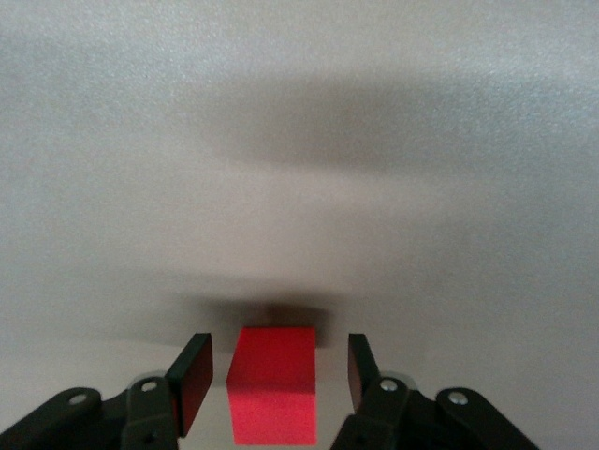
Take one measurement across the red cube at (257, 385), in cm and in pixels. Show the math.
Real size ≈ 3.4 cm
Opposite edges: (226, 385), (314, 385)
Apparent size = 314 - 226 = 88 px
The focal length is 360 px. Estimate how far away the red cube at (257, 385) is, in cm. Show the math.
Depth = focal length × real size / apparent size = 360 × 3.4 / 88 = 13.9 cm
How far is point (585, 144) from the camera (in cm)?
13.6
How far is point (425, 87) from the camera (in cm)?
13.1
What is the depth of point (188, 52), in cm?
12.7
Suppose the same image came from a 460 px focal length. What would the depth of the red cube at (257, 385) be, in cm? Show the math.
Depth = focal length × real size / apparent size = 460 × 3.4 / 88 = 17.8 cm
